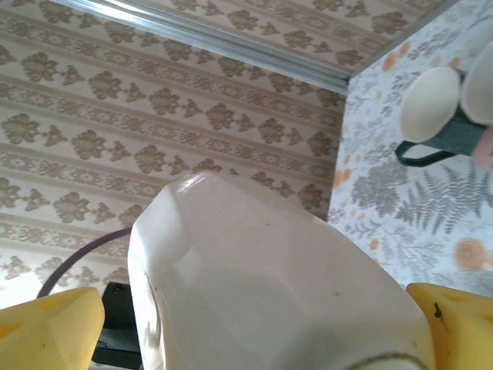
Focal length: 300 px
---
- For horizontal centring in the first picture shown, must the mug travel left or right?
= left
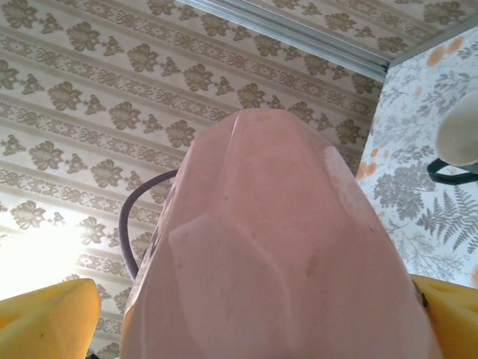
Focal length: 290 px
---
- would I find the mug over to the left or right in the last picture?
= right
